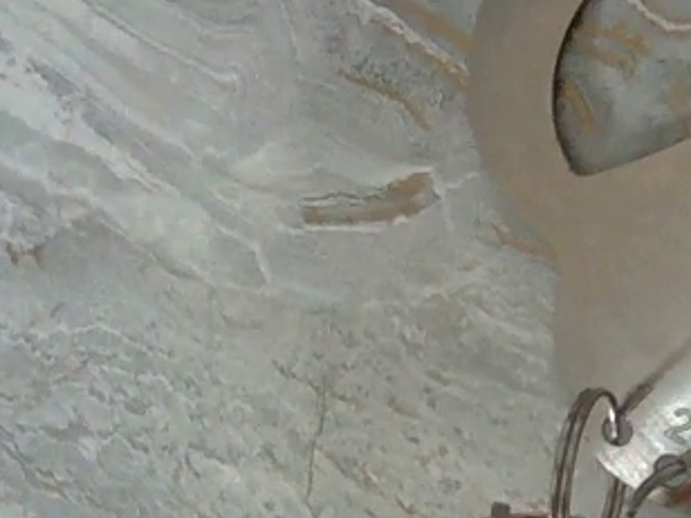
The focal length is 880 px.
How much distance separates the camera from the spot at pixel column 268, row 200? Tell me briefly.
It's 5.7 inches away.
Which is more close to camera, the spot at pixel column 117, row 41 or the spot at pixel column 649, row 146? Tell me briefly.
Looks like the spot at pixel column 649, row 146.
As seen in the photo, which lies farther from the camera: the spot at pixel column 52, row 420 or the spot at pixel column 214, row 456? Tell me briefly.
I'd go with the spot at pixel column 52, row 420.
